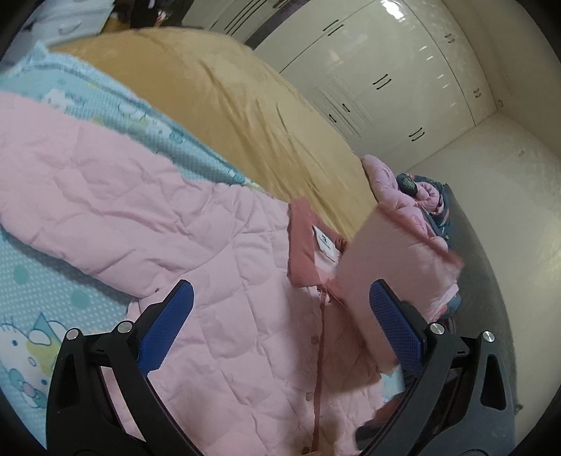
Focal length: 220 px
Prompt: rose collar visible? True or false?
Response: True.

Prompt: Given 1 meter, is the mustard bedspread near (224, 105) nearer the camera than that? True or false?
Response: True.

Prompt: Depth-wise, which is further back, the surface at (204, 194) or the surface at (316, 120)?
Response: The surface at (316, 120).

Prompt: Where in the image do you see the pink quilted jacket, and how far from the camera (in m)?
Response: (210, 267), 0.247 meters

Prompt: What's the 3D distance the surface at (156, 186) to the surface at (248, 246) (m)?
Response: 0.152 meters.

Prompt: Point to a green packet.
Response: Not in frame.

